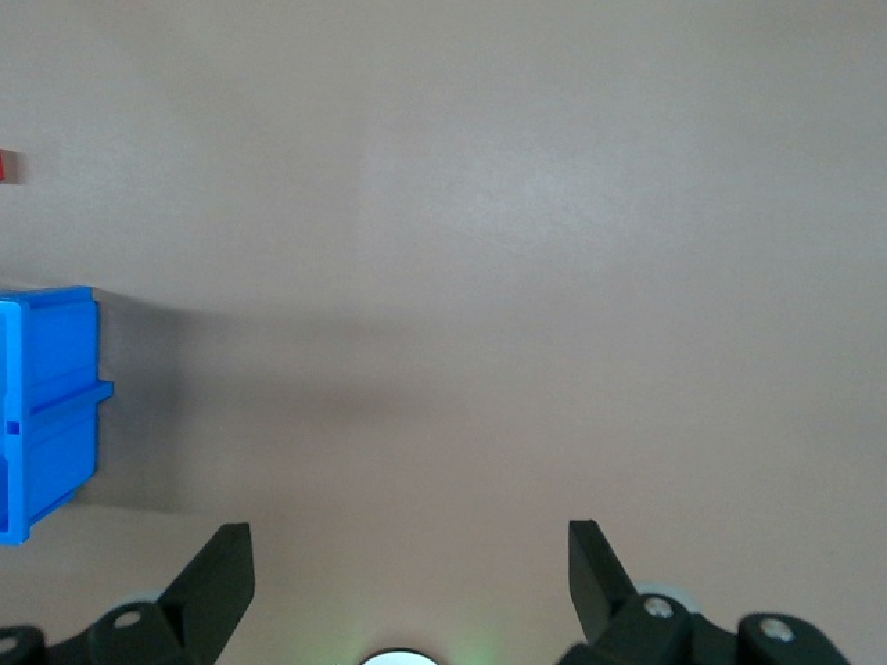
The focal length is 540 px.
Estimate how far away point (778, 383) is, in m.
0.676
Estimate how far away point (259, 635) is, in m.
0.723
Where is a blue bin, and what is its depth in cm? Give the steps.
Pixel: (53, 391)
Edges: (56, 290), (56, 507)
Span in the image = 507 − 290 = 217 px
True span ≈ 24.4 cm
Depth = focal length × true span ÷ span in the image = 540 × 24.4 ÷ 217 = 60.7 cm
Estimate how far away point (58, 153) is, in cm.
61.5
